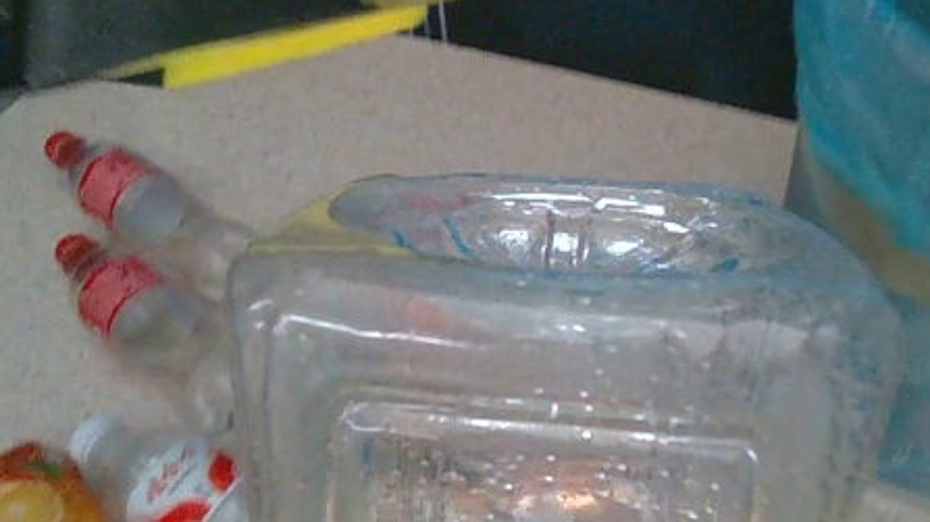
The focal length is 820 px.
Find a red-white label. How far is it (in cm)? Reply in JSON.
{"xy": [105, 292], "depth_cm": 52.9}
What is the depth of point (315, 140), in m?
0.691
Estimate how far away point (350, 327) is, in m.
0.064
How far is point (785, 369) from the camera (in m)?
0.062
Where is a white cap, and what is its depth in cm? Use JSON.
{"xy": [100, 425], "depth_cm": 47.8}
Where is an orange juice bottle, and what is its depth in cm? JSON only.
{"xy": [32, 514], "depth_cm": 43.1}
